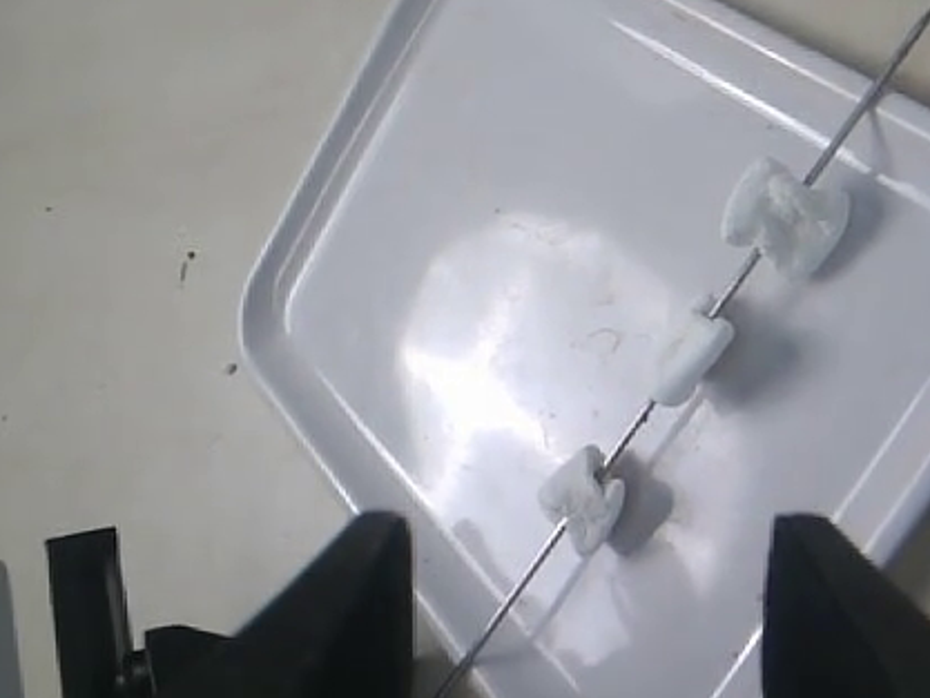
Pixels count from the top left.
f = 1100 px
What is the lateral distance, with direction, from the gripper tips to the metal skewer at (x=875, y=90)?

Right by 70 mm

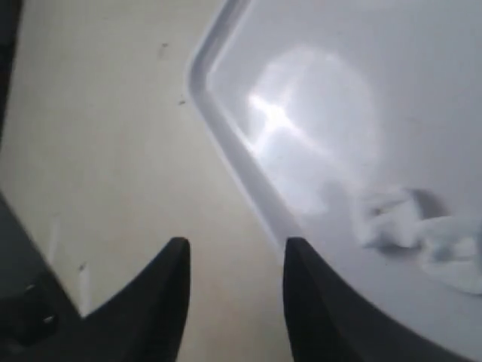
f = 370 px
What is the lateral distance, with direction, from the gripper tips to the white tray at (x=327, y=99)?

Right by 49 mm

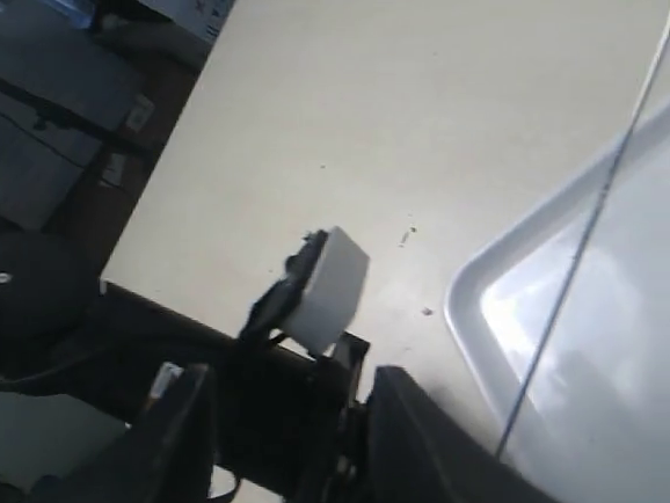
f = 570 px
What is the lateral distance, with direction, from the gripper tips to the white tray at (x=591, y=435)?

Right by 135 mm

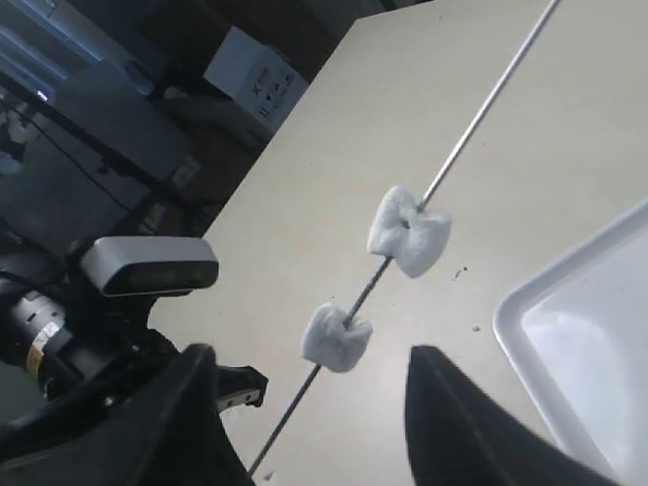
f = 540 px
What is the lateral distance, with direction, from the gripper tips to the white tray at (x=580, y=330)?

Right by 189 mm

